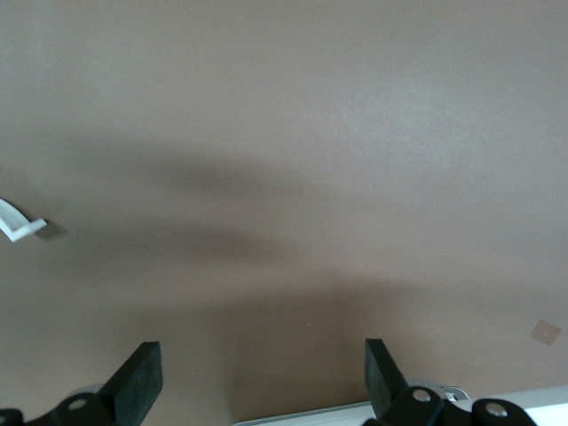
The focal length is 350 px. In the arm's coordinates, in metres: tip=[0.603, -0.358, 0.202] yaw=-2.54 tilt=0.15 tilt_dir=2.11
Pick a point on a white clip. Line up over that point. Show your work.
White clip: pixel (16, 226)
Going straight down, the gripper lands at: (278, 229)
Error right in the picture ≈ -0.271 m
Error up in the picture ≈ 0.011 m
Picture right, in the arm's axes = (cos(yaw), sin(yaw)) = (cos(-2.54), sin(-2.54)) = (-0.824, -0.566)
Picture up, in the arm's axes = (-sin(yaw), cos(yaw)) = (0.566, -0.824)
Move = error right × picture right + error up × picture up = -0.271 × (-0.824, -0.566) + 0.011 × (0.566, -0.824) = (0.230, 0.144) m
Goal = tip + move = (0.603, -0.358) + (0.230, 0.144) = (0.833, -0.214) m
Distance to move = √(0.230² + 0.144²) = 0.271 m
Lined up to begin with (within 0.02 m)? 0.271 ≥ 0.02, so no
